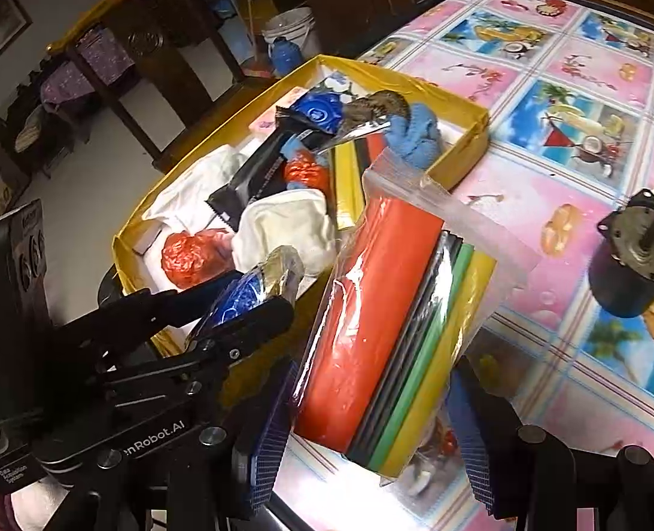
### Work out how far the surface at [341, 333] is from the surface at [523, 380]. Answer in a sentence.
I'd say 18 centimetres.

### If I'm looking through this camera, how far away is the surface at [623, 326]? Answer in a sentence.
Its depth is about 21 centimetres.

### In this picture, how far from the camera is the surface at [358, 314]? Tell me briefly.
Roughly 10 centimetres.

